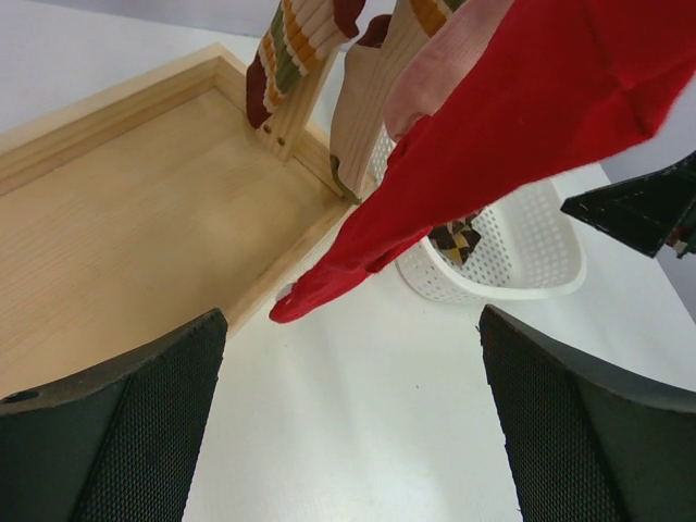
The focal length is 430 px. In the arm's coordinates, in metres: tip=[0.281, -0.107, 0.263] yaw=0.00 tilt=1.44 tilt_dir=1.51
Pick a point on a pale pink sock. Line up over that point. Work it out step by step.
Pale pink sock: pixel (452, 51)
Going straight down, the gripper lands at: (234, 433)
Error right in the image ~ 0.059 m
Error up in the image ~ 0.171 m
Image right, in the arm's axes = (cos(yaw), sin(yaw)) = (cos(0.00), sin(0.00)) = (1.000, 0.000)
Image up, in the arm's axes = (-sin(yaw), cos(yaw)) = (0.000, 1.000)
Move = error right * image right + error up * image up = 0.059 * (1.000, 0.000) + 0.171 * (0.000, 1.000) = (0.059, 0.171) m
Target = tip + move = (0.281, -0.107) + (0.059, 0.171) = (0.340, 0.064) m
Length of the move = sqrt(0.059**2 + 0.171**2) = 0.181 m
Already lined up (within 0.02 m)? 0.181 >= 0.02, so no
